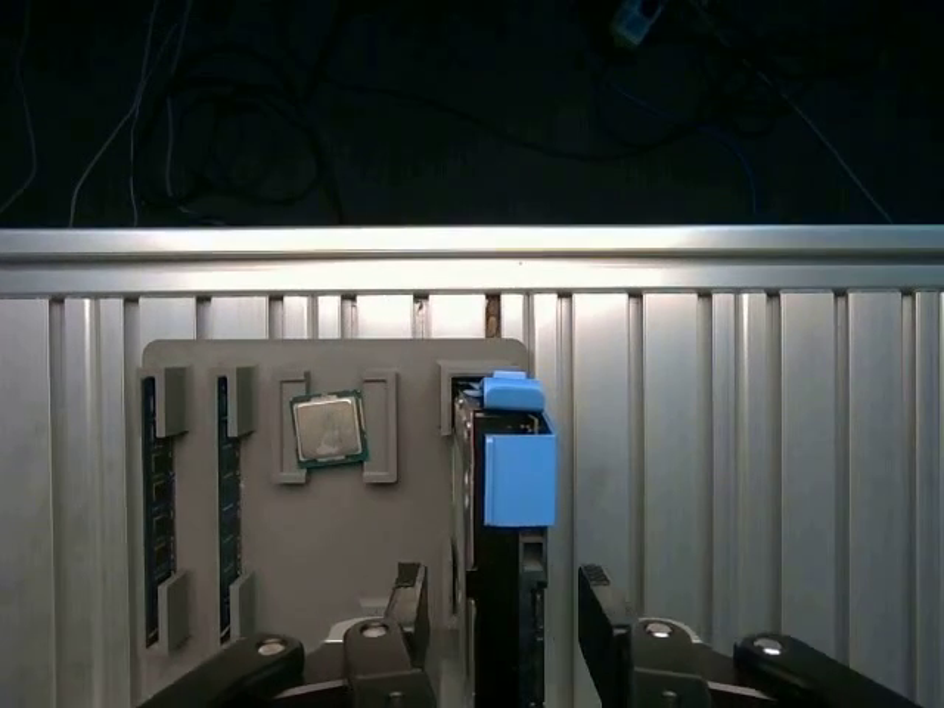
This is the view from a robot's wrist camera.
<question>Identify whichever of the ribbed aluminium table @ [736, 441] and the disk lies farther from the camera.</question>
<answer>The ribbed aluminium table.</answer>
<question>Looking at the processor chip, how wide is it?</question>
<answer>Best guess: 1.4 inches.</answer>
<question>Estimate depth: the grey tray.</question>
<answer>That's 12.4 inches.</answer>
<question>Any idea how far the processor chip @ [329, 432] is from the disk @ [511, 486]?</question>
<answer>About 6.3 inches.</answer>
